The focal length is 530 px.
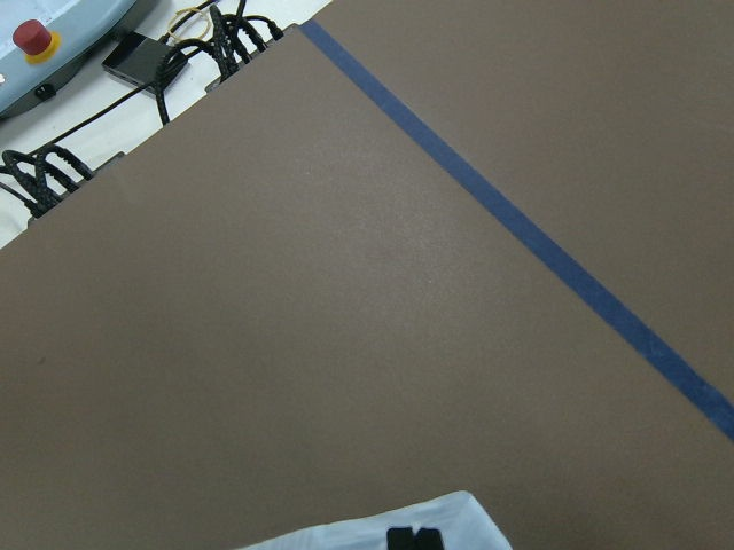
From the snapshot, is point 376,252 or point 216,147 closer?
point 376,252

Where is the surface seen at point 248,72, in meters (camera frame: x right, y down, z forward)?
(-0.070, -0.117, 0.309)

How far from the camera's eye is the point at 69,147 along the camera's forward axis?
18.02 inches

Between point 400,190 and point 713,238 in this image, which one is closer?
point 713,238

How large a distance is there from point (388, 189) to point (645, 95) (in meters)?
0.126

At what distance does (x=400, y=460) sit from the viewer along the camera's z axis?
0.673ft

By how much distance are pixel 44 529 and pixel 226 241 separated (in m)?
0.148

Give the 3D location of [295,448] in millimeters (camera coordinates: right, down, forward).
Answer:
(-30, 71, 216)

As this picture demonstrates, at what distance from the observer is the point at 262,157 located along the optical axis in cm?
28.1

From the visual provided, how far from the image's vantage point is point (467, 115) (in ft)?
0.862

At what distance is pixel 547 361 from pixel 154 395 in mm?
171

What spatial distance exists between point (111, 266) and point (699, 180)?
279 mm

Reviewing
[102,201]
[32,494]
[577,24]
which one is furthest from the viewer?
[102,201]

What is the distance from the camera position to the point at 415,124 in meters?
0.268

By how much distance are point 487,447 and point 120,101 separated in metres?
0.396

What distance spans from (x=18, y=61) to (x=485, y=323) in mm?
490

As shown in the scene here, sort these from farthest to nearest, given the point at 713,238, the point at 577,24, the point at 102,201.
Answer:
1. the point at 102,201
2. the point at 577,24
3. the point at 713,238

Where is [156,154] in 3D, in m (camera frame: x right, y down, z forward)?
(-0.119, -0.067, 0.298)

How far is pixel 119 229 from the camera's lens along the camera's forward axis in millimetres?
282

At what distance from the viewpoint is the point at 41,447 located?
241mm

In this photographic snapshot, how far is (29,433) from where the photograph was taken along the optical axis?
246 millimetres

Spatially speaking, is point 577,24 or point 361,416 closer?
point 361,416

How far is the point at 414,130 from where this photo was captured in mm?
266
